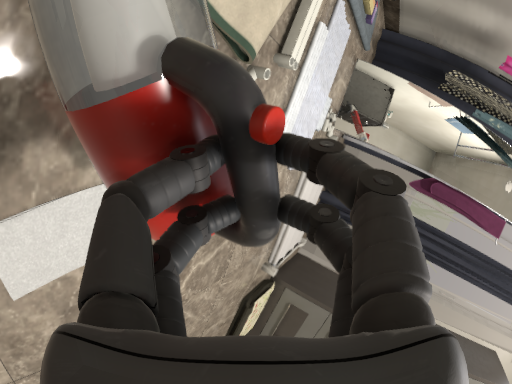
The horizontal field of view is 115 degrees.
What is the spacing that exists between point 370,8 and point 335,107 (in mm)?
474

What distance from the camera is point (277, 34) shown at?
0.462 m

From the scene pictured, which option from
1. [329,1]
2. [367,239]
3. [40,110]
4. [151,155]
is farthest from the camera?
[329,1]

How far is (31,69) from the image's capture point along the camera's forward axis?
0.156 m

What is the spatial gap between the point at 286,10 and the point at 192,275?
65.7 cm

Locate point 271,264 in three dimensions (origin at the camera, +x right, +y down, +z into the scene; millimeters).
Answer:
(72, 335, 1147)

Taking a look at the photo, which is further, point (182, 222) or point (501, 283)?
point (501, 283)

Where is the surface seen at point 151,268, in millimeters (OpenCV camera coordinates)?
(-27, 20, 60)

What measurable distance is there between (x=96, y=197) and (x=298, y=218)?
280 mm

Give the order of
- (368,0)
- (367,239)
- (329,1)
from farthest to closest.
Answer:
(368,0) > (329,1) > (367,239)

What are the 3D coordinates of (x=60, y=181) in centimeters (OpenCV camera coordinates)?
(-22.7, -1.2, 23.6)

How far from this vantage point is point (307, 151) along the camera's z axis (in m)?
0.107

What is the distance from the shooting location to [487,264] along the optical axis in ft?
3.412

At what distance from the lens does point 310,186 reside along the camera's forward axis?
1069 millimetres

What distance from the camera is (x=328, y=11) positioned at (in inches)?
23.48

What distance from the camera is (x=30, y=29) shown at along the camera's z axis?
0.439 ft

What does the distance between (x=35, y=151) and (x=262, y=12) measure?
38.3cm

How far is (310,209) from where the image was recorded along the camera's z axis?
0.421ft

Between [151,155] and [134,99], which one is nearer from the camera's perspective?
[134,99]

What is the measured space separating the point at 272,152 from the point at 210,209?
45 mm

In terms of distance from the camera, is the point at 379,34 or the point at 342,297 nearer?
the point at 342,297

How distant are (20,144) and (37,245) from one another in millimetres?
129

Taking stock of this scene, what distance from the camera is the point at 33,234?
22.0 cm
